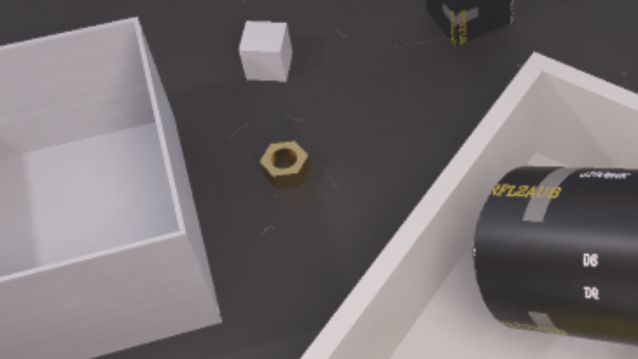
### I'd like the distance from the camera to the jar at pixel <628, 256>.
42.4 centimeters

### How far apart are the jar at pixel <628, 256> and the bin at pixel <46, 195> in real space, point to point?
38.3 centimeters

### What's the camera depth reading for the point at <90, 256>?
52.5 centimeters

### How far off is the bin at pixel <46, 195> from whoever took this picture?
66.4 centimeters

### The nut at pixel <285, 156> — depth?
65.9 centimeters

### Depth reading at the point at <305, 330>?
58.4 centimeters

